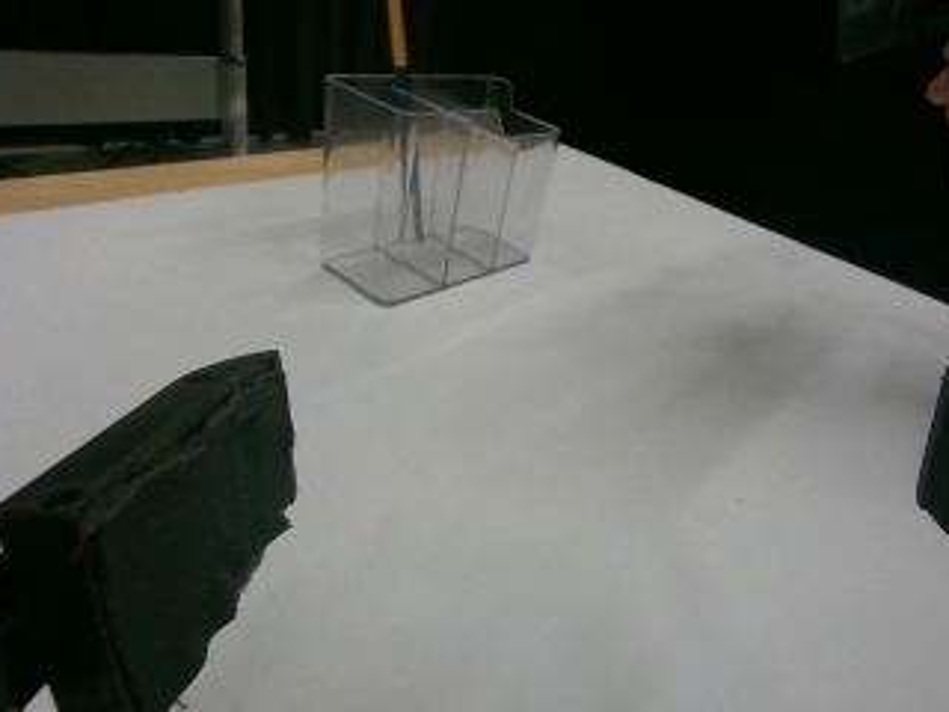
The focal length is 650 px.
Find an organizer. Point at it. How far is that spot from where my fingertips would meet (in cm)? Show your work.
Where the fingertips would meet: pixel (600, 399), depth ~ 11.4 cm
Organizer: pixel (437, 158), depth ~ 31.5 cm
Forward = object depth - fingertip depth = 31.5 - 11.4 = 20.1 cm
Right of the fingertips ~ -6.3 cm
Down from the fingertips ~ -10.4 cm
Total distance = sqrt(forward**2 + right**2 + down**2) = sqrt(20.1**2 + (-6.3)**2 + (-10.4)**2) = 23.5 cm
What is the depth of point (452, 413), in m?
0.279
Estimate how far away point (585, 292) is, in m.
0.407
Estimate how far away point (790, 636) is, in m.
0.219
